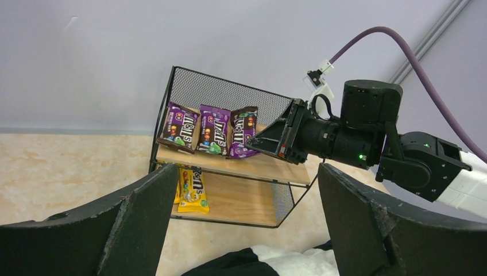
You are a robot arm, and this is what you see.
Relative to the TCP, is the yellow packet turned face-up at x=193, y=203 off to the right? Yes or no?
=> no
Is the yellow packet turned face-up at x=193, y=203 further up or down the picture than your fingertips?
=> down
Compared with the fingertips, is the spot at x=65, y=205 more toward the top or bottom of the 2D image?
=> bottom
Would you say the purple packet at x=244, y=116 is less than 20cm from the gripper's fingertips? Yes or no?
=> no
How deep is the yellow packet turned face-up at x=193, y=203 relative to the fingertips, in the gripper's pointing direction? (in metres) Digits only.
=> 0.144
